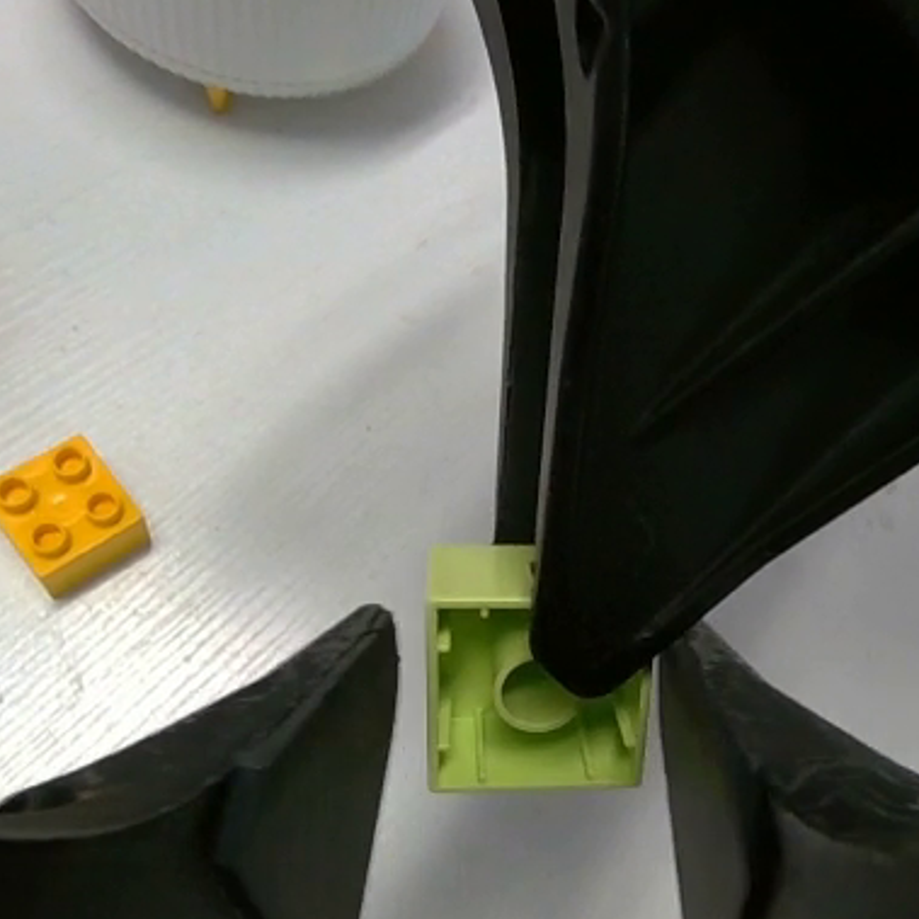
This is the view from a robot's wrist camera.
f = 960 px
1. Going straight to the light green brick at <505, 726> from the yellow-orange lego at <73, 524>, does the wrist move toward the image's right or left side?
right
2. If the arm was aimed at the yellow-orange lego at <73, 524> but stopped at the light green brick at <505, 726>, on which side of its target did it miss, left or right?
right
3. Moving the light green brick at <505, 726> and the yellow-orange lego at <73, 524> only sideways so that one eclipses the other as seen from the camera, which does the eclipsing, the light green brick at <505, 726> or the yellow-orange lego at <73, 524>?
the light green brick
